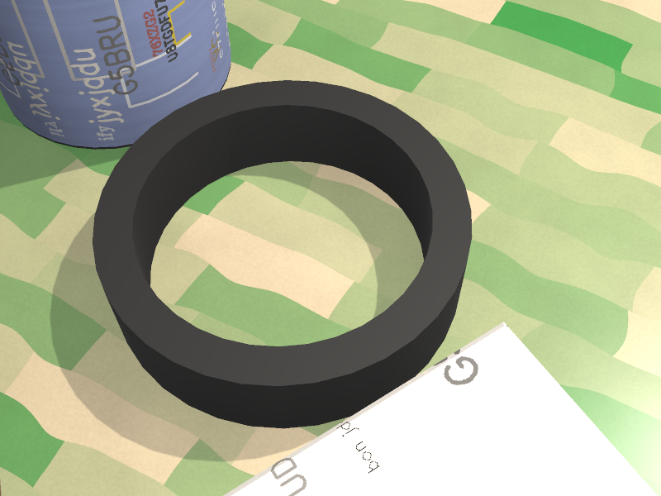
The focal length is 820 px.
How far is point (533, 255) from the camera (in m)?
0.230
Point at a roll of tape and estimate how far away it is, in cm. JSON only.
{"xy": [259, 139], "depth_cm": 24.1}
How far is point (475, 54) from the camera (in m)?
0.277
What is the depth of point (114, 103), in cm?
23.4
